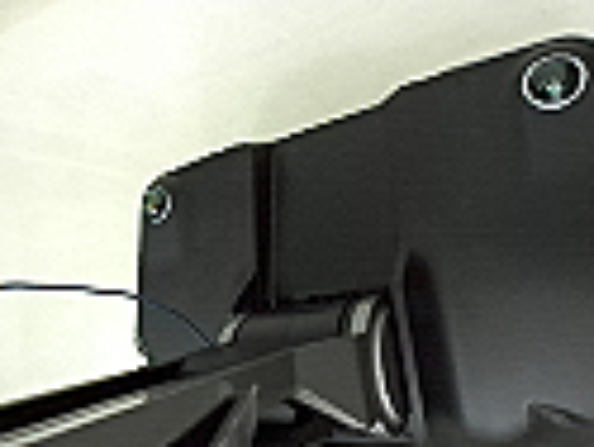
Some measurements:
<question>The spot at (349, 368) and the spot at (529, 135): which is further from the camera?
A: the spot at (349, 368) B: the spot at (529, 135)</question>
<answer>B</answer>
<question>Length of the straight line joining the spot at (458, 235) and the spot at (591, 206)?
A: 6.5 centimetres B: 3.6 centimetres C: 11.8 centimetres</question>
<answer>C</answer>
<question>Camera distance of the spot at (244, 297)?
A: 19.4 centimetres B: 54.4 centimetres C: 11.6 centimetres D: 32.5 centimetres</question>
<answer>B</answer>
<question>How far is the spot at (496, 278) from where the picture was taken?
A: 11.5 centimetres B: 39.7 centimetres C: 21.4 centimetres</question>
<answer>B</answer>
